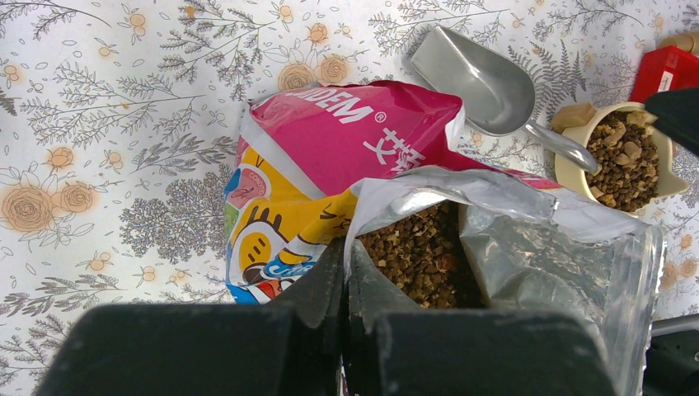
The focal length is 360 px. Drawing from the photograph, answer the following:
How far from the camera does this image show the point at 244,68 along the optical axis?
0.35 meters

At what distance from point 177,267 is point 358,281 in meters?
0.32

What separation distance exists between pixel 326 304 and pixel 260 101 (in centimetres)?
30.3

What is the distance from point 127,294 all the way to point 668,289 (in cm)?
69.1

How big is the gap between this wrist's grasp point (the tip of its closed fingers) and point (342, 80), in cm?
27.0

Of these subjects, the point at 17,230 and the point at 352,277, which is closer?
the point at 352,277

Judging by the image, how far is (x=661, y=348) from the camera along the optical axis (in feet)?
1.59

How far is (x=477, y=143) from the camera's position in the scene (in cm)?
41.5

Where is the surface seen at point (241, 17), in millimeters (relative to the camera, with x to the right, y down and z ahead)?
(-109, -183, 349)

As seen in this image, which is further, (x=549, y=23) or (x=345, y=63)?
(x=549, y=23)

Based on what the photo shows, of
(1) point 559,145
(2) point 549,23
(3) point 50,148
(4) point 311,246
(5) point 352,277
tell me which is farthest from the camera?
(2) point 549,23

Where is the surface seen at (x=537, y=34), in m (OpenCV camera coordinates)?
(0.222, -0.199, 0.418)

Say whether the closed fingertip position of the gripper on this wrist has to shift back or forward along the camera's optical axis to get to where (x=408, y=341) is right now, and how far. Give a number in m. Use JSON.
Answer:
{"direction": "back", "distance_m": 0.117}

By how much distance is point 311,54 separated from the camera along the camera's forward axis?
0.37m

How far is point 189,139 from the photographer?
0.35 metres

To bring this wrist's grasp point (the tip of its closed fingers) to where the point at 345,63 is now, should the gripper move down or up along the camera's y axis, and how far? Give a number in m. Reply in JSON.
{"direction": "up", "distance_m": 0.166}

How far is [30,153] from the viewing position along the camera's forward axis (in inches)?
12.72

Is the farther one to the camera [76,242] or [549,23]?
[549,23]

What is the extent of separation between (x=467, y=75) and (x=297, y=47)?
0.632 feet

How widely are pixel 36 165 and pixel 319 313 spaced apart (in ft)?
1.26

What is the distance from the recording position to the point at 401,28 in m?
0.38

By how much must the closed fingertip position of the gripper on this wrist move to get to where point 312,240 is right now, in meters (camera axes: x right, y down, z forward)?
(-0.014, -0.002, 0.002)

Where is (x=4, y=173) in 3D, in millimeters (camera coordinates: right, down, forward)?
(-316, -26, 320)

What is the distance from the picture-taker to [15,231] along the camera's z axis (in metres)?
0.33

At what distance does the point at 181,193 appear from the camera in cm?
35.3

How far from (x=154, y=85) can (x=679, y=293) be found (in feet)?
2.37

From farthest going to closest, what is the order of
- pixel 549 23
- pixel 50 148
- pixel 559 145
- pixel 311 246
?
pixel 549 23 → pixel 559 145 → pixel 50 148 → pixel 311 246
